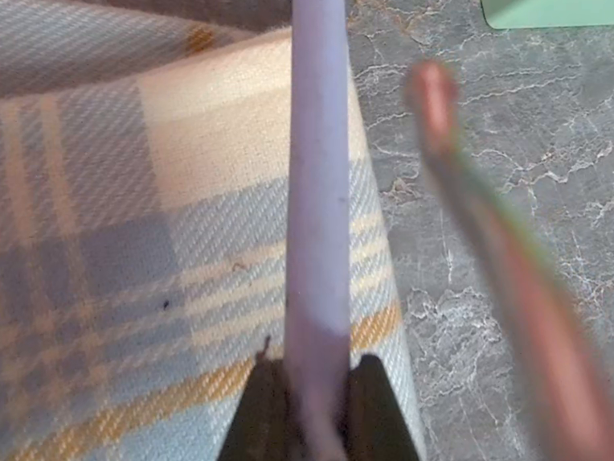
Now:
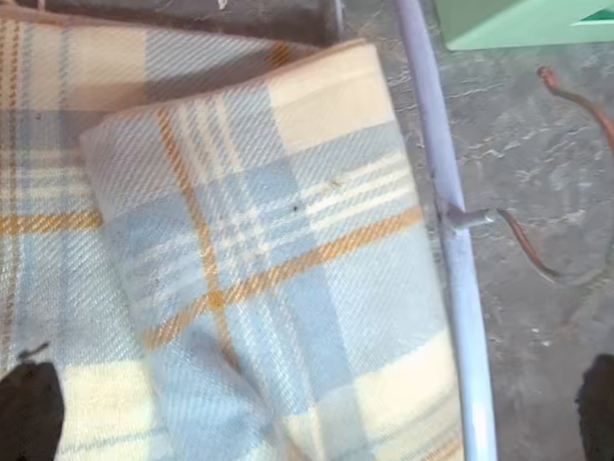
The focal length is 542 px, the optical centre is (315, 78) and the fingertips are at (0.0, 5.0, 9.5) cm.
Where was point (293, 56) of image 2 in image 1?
[214, 43]
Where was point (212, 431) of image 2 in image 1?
out of view
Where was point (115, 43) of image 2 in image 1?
out of view
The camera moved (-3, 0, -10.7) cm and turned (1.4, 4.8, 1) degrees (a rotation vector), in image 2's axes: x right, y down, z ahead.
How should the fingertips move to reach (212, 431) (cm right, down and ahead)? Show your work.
Same point in image 1: out of view, so can't triangulate
Depth by eye: about 22.9 cm
Right of the camera: about -4.4 cm
Down from the camera: about 14.0 cm
Offset = (right, down, depth) - fingertips = (-4.4, 14.0, 22.9) - (0.0, 5.0, 9.5) = (-4.4, 9.0, 13.4) cm
Is that point where the fingertips would close? no
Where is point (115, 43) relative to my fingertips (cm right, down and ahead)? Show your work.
Same point in image 1: out of view, so can't triangulate
Depth by eye: about 25.9 cm
Right of the camera: about -9.6 cm
Down from the camera: about -1.5 cm
Offset = (right, down, depth) - fingertips = (-9.6, -1.5, 25.9) - (0.0, 5.0, 9.5) = (-9.6, -6.5, 16.4) cm
Is that point where the fingertips would close? no
